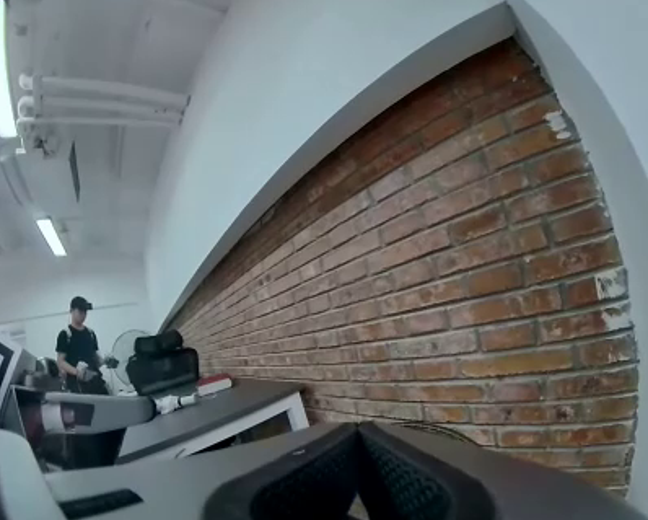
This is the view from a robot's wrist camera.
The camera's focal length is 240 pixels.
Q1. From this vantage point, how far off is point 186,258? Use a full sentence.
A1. In camera coordinates, point 186,258 has a depth of 1.611 m.

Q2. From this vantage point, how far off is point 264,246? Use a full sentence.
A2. In camera coordinates, point 264,246 has a depth of 1.079 m.

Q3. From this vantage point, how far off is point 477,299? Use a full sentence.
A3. In camera coordinates, point 477,299 has a depth of 0.447 m.

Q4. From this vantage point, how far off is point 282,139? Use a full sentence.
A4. In camera coordinates, point 282,139 has a depth of 0.724 m.

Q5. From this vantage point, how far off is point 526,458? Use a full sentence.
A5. In camera coordinates, point 526,458 has a depth of 0.315 m.

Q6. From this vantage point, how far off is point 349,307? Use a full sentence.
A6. In camera coordinates, point 349,307 has a depth of 0.717 m.

